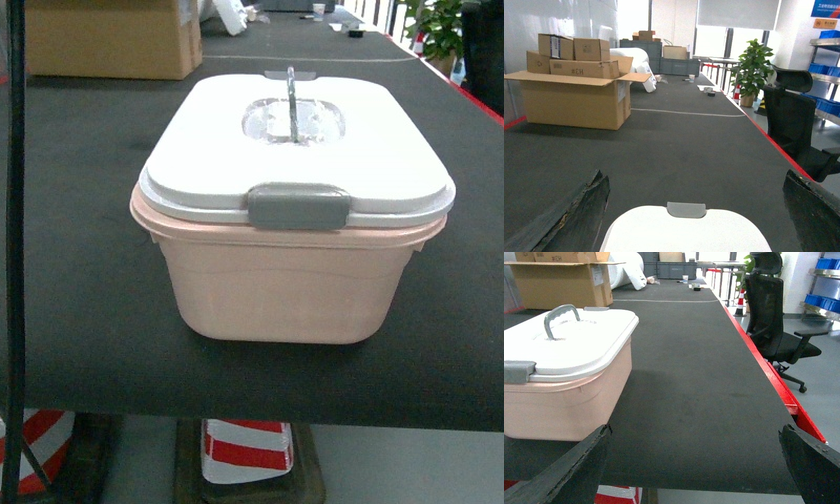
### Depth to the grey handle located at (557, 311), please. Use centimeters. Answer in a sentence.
It's about 38.9cm away.

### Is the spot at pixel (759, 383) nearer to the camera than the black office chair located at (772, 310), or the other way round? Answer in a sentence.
The spot at pixel (759, 383) is nearer.

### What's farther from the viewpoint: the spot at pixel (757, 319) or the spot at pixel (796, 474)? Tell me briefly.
The spot at pixel (757, 319).

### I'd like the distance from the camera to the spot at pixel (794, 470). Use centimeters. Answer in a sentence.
That's 8.9cm.

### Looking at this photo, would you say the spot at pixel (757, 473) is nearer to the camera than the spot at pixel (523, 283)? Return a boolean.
true

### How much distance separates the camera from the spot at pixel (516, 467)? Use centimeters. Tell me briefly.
About 35.6cm from the camera.

